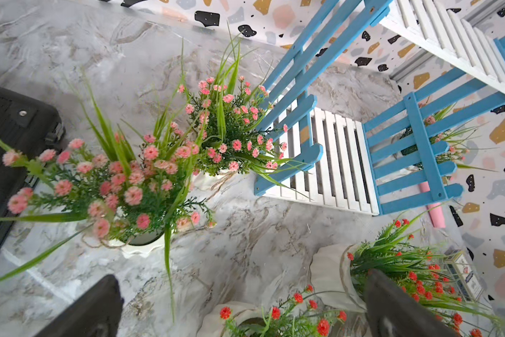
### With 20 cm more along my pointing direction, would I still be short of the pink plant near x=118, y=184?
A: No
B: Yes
A

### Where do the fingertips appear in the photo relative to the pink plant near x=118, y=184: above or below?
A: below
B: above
A

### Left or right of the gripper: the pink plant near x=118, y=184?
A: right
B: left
B

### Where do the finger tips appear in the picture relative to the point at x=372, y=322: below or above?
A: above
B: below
A

